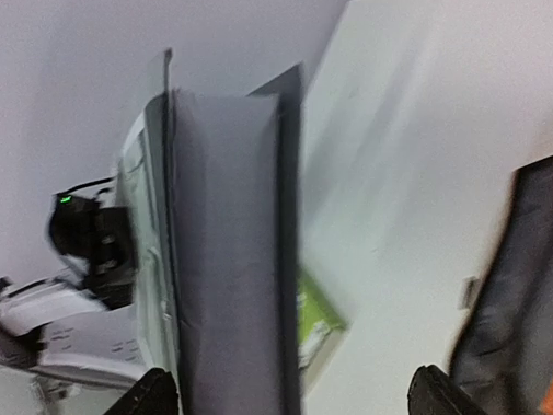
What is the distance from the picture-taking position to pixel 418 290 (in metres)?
0.366

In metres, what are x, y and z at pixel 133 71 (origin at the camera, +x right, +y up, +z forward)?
(-0.251, 0.232, 0.594)

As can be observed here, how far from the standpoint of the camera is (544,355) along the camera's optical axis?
0.711ft

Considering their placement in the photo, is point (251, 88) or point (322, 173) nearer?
point (322, 173)

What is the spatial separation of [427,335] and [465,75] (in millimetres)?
287

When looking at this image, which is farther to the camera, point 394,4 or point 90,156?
point 90,156

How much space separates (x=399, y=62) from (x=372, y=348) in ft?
1.241

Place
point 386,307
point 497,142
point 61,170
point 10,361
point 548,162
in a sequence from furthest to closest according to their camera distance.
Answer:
point 61,170 → point 10,361 → point 386,307 → point 497,142 → point 548,162

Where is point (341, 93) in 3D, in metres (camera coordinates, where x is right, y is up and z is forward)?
(0.106, 0.188, 0.599)

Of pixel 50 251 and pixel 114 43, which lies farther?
pixel 50 251

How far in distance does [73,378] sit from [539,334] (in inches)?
36.63

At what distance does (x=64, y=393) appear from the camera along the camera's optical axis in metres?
0.862

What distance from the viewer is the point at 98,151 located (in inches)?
24.53

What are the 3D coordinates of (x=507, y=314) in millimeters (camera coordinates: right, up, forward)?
(177, -85, 246)

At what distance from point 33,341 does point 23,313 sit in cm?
7.8

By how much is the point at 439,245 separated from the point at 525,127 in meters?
0.146

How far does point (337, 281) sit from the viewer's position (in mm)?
484

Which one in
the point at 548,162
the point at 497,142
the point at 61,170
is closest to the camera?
the point at 548,162

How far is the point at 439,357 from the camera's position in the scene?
31.9cm

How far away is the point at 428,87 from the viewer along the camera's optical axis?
422 mm

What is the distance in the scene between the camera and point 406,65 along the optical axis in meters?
0.467

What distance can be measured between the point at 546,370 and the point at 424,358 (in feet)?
0.448

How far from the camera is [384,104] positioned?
489mm
